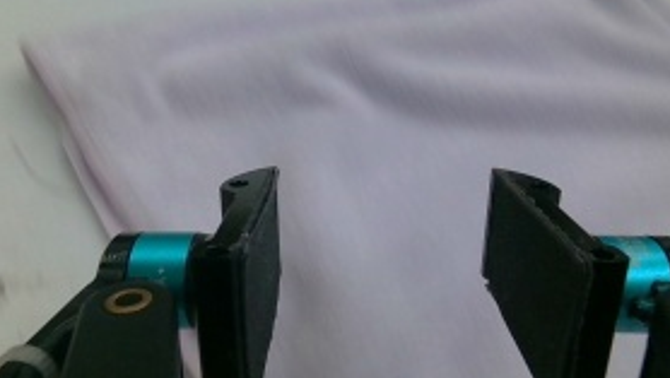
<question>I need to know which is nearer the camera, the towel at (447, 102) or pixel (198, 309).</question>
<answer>Pixel (198, 309)</answer>
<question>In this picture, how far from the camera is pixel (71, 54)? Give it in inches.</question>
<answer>8.1 in</answer>
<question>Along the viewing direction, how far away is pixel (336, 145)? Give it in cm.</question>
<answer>20.5 cm</answer>
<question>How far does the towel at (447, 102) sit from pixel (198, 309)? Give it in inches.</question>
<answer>7.4 in</answer>
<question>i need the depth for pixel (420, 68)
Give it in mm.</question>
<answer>249 mm</answer>
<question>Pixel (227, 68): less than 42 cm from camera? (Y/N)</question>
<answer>Y</answer>
